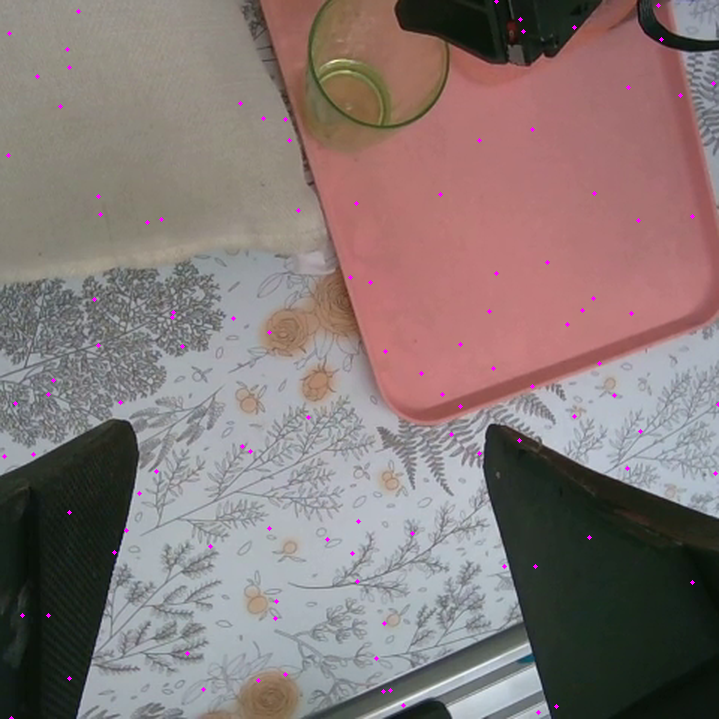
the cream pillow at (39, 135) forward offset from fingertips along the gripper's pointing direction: 13cm
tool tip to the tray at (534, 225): 31cm
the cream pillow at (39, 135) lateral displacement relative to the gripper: 11cm left
